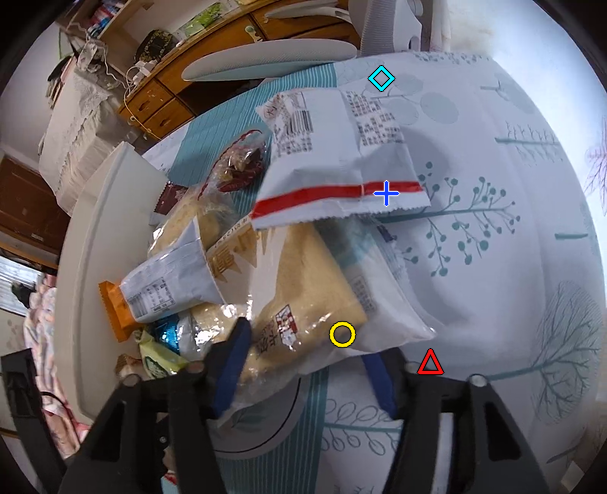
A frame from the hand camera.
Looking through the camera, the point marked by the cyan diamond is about 0.17 m away.
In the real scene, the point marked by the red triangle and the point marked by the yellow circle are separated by 0.06 m, point to point.
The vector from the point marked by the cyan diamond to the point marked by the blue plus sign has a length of 0.18 m.
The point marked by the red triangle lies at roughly 0.11 m from the camera.
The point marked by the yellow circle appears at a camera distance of 0.10 m.
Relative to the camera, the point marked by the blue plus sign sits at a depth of 0.09 m.
